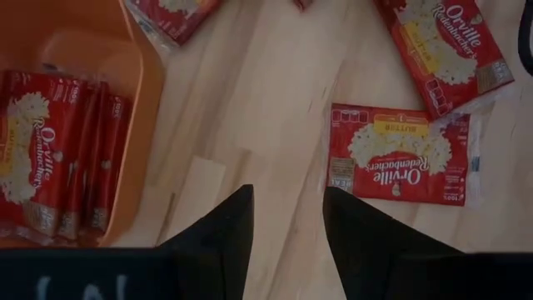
Is the target, the top popcorn bag @ 452,57, left or right of where the fingers are?
Answer:
Right.
what correction lines the end effector up with the red bag @ 42,112? horizontal and vertical
Answer:
Left by 23.6 centimetres; up by 0.3 centimetres.
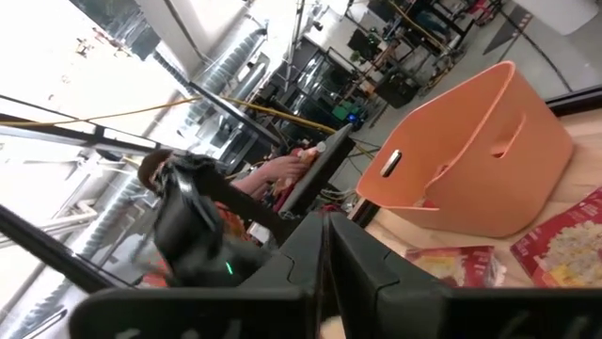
Is the target, the popcorn bag @ 557,252, left or right of where the fingers are?
Answer:
Right.
